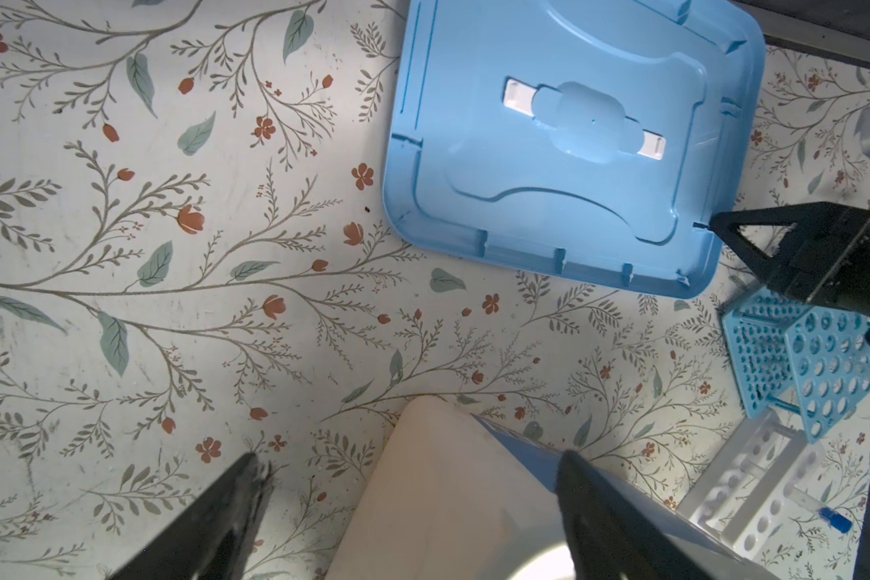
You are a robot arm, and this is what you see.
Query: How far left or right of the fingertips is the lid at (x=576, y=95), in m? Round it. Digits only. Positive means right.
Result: 0.14
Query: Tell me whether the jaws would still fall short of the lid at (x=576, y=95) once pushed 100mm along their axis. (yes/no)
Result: yes
